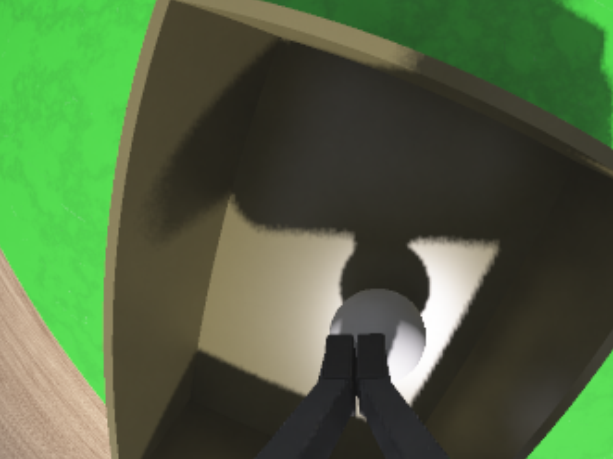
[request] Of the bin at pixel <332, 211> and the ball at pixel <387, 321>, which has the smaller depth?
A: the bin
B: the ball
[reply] B
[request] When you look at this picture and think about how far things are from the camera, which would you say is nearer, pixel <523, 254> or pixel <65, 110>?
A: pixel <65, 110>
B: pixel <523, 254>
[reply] B
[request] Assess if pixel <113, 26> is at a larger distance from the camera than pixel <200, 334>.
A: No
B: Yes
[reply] A
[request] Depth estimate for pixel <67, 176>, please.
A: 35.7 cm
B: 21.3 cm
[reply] B
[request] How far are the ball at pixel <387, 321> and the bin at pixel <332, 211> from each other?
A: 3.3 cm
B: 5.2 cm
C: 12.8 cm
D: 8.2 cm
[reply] B
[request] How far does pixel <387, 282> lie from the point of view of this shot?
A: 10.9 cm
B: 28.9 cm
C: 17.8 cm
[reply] C
